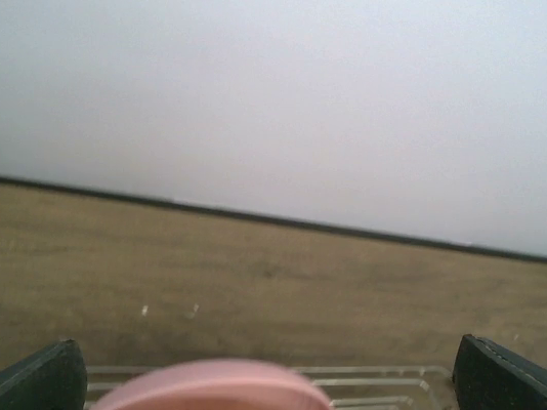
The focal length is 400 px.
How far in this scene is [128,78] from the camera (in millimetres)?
468

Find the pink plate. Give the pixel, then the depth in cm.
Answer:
(203, 409), 30.6 cm

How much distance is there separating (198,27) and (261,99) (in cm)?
11.6

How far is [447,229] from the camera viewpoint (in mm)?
761

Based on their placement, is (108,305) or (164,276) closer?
(108,305)

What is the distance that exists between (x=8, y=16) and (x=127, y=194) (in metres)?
0.265

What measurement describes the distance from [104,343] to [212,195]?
10.65 inches

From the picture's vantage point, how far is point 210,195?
0.621 meters

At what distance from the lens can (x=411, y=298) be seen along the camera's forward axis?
2.071 ft

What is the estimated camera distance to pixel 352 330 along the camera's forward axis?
0.551 metres

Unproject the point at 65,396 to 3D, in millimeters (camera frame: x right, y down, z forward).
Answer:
(-45, 41, 84)

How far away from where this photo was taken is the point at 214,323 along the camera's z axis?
489 millimetres

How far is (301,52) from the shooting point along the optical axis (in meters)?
0.472

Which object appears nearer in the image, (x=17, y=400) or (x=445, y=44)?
(x=17, y=400)

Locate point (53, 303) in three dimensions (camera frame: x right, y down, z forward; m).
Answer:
(-0.245, 0.110, 0.436)

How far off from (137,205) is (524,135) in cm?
58.6

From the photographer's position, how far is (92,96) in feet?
1.569

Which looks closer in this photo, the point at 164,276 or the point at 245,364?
the point at 245,364
